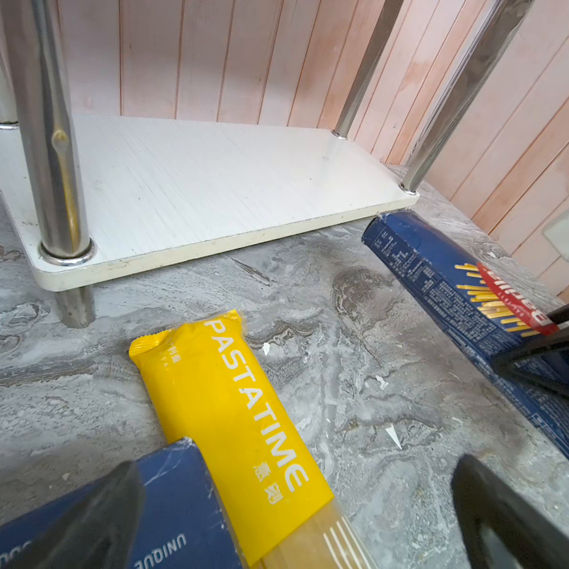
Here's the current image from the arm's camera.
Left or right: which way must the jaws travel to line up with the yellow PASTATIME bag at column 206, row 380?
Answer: Left.
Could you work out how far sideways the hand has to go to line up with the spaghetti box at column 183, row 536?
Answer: Left 4.3 centimetres.
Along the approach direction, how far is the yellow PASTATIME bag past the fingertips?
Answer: Around 11.0 centimetres.
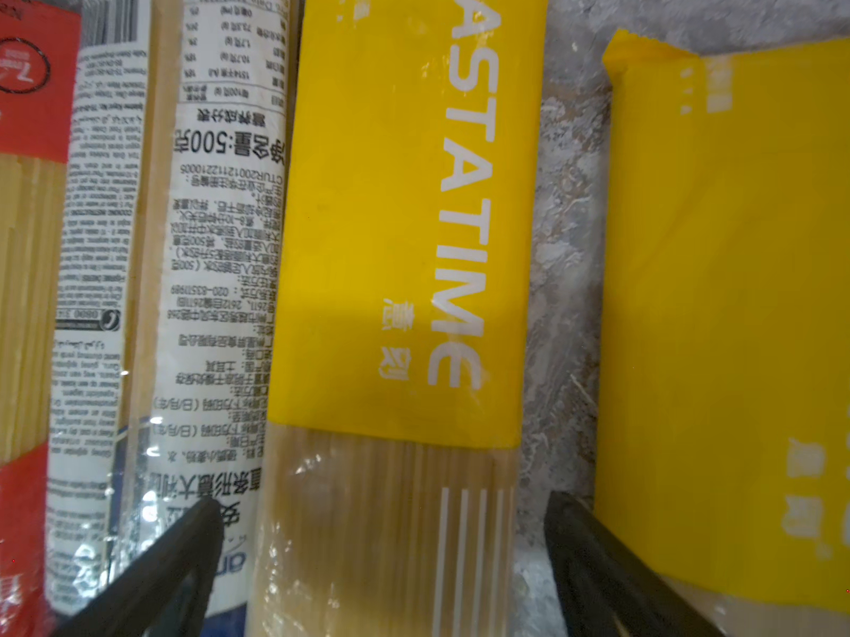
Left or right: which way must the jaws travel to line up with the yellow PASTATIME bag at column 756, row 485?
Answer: Right.
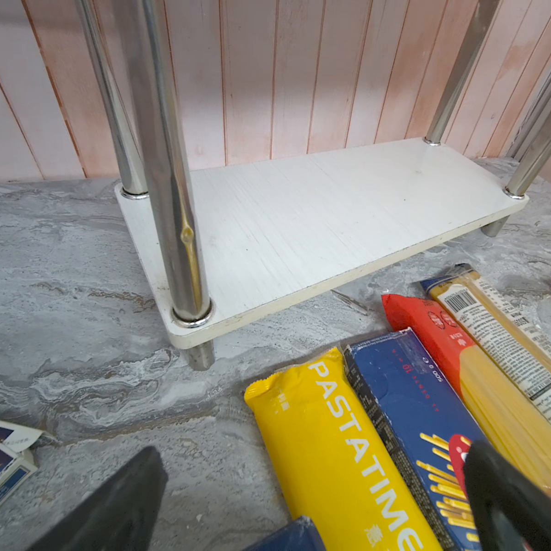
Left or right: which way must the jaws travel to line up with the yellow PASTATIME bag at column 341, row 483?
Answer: Right.
